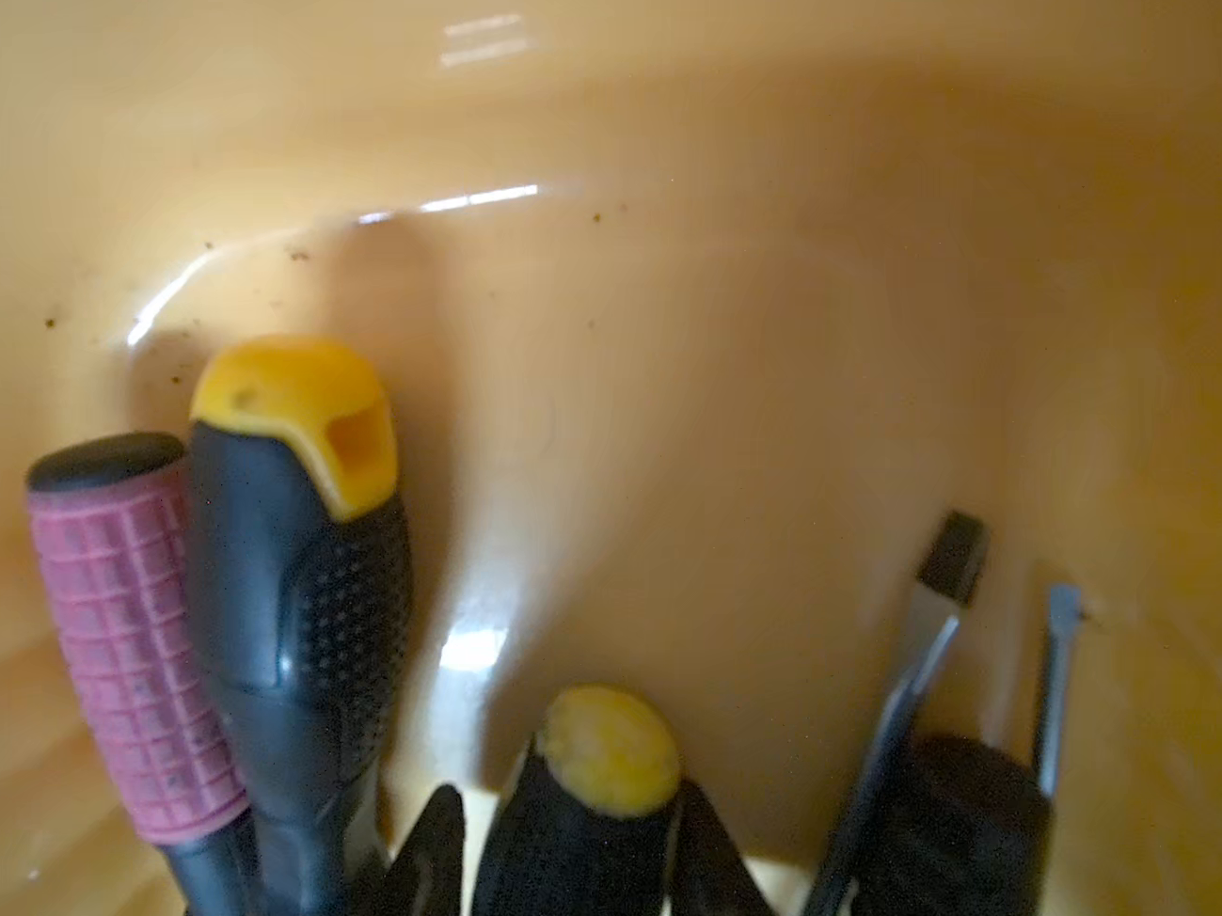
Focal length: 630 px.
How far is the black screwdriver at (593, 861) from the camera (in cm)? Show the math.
Physical size ≈ 2.4 cm
Opposite edges: (484, 845), (666, 873)
Size in the image = √((666 - 484)² + (873 - 845)²) = 184 px
Depth = focal length · physical size / size in the image = 630 · 2.4 / 184 = 8.2 cm
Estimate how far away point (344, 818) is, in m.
0.088
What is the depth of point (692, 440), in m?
0.081
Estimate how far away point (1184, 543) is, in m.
0.071
